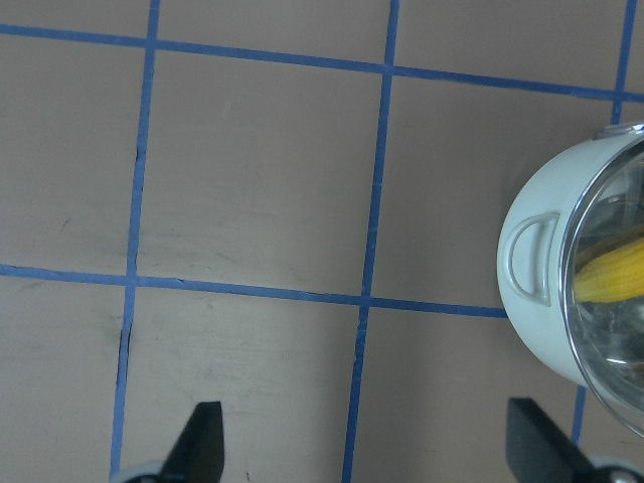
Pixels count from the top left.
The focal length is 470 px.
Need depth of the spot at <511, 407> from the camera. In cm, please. 14.2
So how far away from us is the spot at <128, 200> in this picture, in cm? 46.9
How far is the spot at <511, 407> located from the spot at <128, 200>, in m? 0.425
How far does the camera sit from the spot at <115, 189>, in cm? 46.8
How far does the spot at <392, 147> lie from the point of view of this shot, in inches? 18.8
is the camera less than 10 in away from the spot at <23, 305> no
